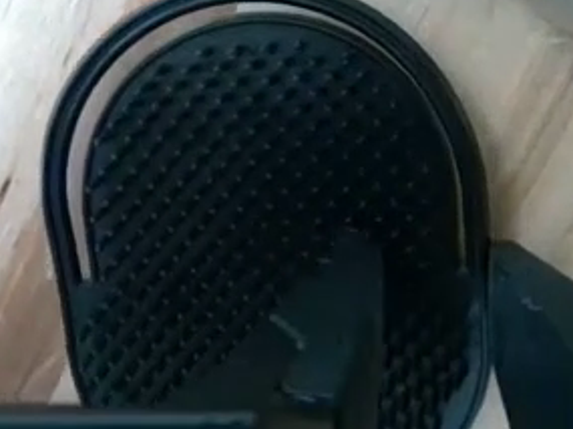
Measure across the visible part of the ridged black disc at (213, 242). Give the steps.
Actual size ≈ 7.0 cm
Edge pixels: (53, 244), (486, 239)
Size in the image = √((486 - 53)² + (244 - 239)²) = 433 px
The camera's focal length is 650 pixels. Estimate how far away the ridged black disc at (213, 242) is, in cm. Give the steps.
Depth = focal length · actual size / size in the image = 650 · 7.0 / 433 = 10.5 cm
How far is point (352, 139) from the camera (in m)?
0.097
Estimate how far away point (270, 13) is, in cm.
9.6
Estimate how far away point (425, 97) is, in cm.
9.6
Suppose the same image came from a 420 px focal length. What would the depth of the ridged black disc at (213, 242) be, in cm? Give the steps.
Depth = focal length · actual size / size in the image = 420 · 7.0 / 433 = 6.8 cm
